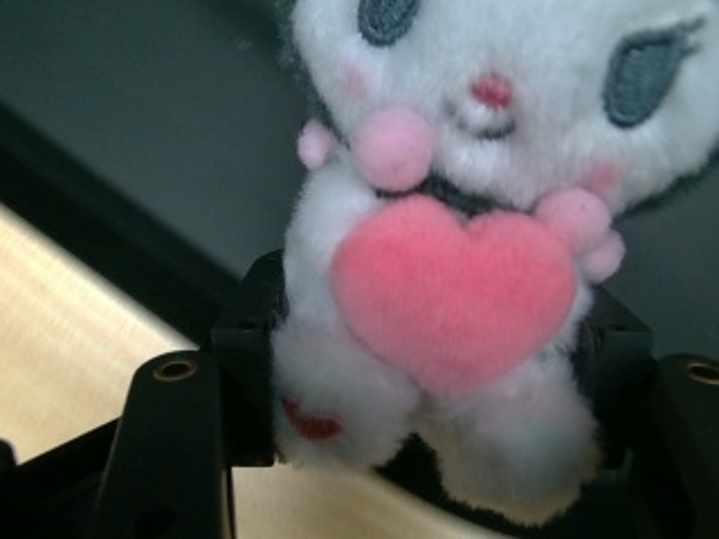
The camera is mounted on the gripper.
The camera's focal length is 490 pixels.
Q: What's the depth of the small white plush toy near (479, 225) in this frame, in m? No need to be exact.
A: 0.07
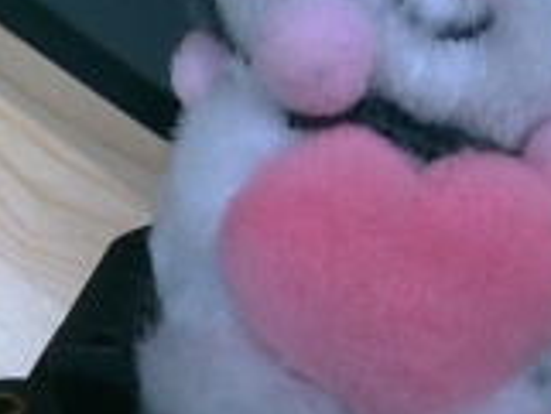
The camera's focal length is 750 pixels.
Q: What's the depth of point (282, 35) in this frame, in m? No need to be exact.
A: 0.07
